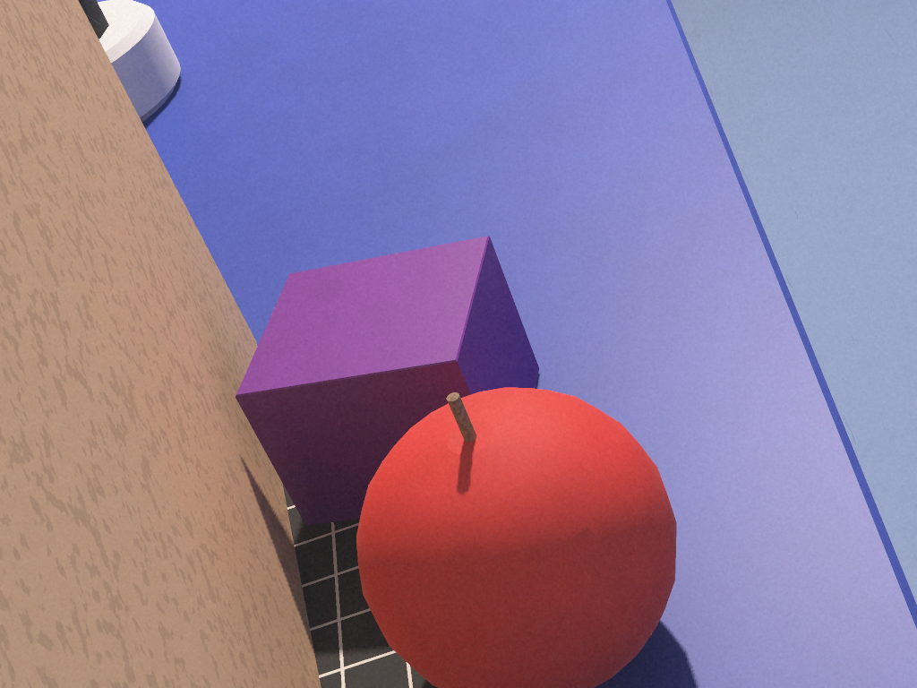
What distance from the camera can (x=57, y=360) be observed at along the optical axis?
0.204 m

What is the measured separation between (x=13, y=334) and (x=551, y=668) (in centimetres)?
11.4

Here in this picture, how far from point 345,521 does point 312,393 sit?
0.138 feet

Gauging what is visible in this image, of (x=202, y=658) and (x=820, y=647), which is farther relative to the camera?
(x=820, y=647)

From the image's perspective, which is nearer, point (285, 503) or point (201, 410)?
point (201, 410)

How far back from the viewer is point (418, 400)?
12.19 inches

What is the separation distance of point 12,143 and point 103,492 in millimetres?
68

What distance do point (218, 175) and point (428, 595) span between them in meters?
0.318

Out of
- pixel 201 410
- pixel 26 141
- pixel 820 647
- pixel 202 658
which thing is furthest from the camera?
pixel 201 410

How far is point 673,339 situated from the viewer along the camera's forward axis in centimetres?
35.5

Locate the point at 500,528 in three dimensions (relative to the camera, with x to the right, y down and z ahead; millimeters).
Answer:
(7, 33, 240)

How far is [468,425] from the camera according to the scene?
0.251m

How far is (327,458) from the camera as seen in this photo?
32.6cm

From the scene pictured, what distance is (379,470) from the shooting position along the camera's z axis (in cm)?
26.6

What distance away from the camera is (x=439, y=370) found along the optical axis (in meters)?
0.303

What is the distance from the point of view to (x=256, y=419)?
1.056ft

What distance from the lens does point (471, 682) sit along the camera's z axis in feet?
0.820

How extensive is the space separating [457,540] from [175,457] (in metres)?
0.055

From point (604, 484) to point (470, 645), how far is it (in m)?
0.038

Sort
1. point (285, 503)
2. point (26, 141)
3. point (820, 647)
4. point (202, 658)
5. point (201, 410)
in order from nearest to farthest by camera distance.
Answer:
point (202, 658), point (26, 141), point (820, 647), point (201, 410), point (285, 503)

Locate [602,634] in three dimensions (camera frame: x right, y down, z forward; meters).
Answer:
(0.026, 0.052, 0.245)

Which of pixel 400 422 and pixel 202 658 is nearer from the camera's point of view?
pixel 202 658

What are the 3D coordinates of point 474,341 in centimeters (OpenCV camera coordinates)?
(0.4, -0.1, 31.4)
